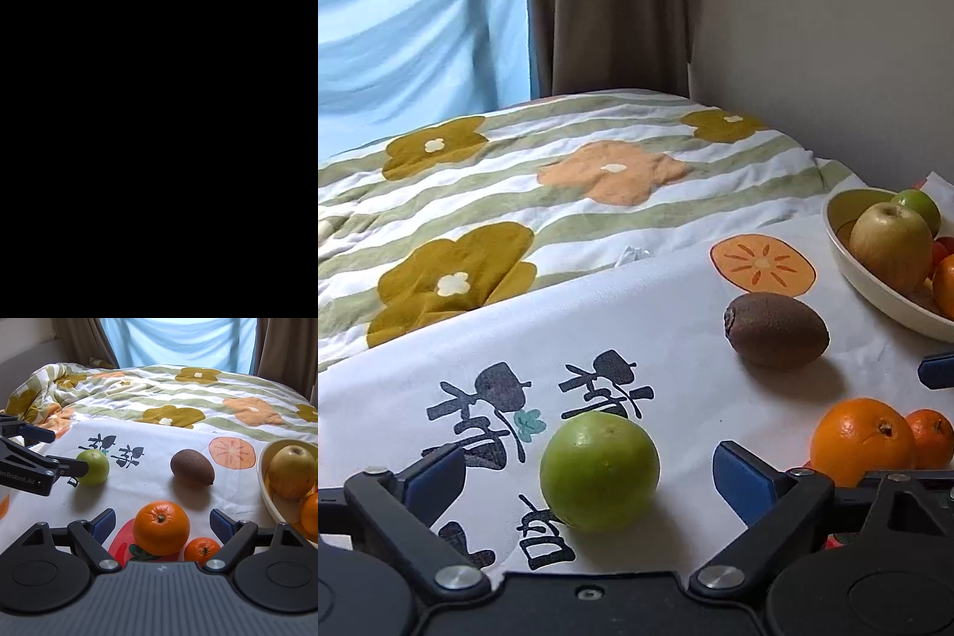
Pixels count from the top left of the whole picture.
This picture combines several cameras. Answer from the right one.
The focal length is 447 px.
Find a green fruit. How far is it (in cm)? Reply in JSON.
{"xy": [599, 471], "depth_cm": 17.3}
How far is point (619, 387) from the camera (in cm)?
25.2
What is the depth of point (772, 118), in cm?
110.8
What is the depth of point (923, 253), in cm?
25.3
